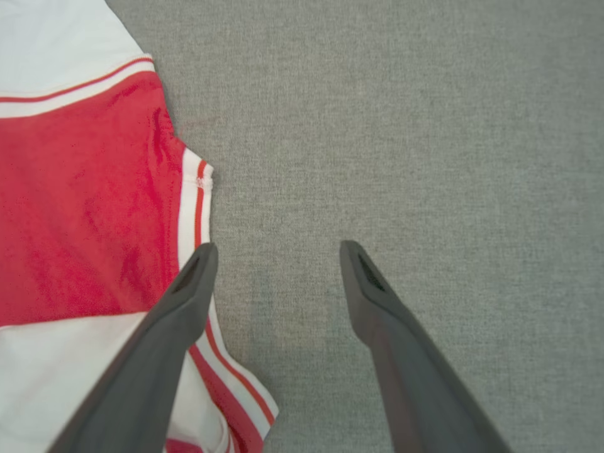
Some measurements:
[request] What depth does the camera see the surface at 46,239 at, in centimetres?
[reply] Around 15.7 cm.
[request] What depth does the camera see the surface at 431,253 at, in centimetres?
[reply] Around 16.9 cm.
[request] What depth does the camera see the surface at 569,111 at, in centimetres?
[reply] Around 18.6 cm.
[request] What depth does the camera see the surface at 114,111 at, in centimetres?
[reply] Around 17.2 cm.
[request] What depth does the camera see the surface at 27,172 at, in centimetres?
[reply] Around 16.3 cm.
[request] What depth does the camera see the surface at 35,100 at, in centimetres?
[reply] Around 17.0 cm.
